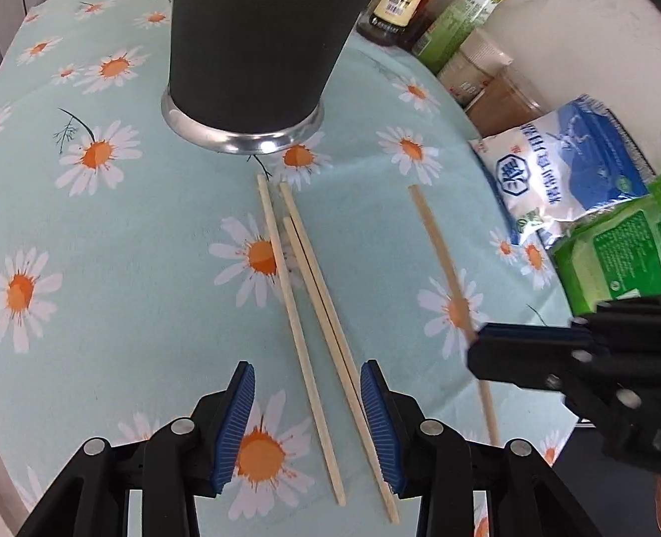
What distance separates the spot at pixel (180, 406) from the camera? around 12.4 cm
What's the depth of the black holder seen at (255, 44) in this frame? around 11.7 cm
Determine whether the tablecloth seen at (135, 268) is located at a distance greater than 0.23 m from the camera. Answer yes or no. no
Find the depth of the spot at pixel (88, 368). around 11.2 cm
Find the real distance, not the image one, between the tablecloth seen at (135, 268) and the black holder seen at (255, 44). around 12.9 cm
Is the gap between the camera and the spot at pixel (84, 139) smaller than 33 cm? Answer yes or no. yes
